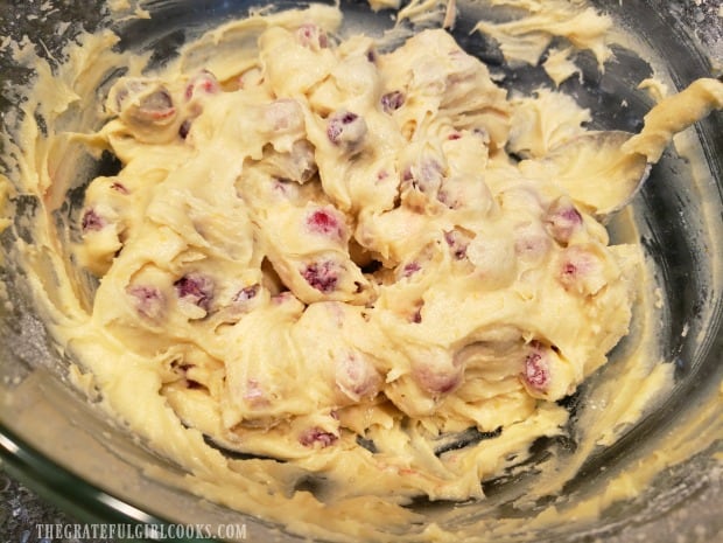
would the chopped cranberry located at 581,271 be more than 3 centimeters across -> no
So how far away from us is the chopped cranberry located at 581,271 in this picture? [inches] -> 11.9
